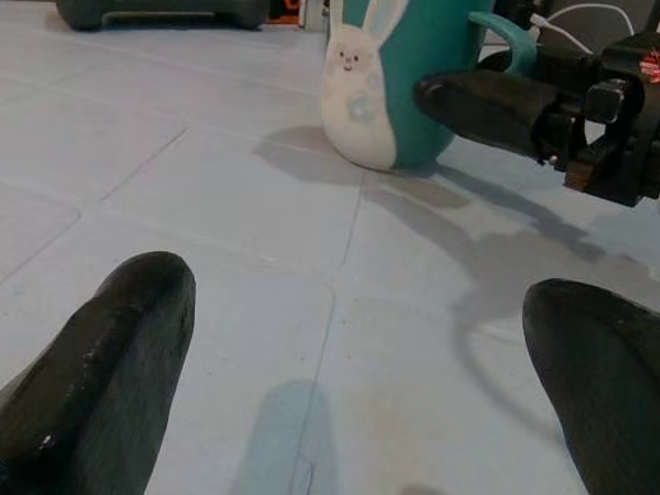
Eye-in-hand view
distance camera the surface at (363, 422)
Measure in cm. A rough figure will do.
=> Roughly 15cm.
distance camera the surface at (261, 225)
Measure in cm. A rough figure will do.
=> Roughly 22cm.
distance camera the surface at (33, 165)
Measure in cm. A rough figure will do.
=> Roughly 23cm.
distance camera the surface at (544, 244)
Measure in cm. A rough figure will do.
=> Roughly 25cm.
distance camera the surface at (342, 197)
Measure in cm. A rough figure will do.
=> Roughly 26cm.
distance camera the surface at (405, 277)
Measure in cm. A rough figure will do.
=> Roughly 21cm.
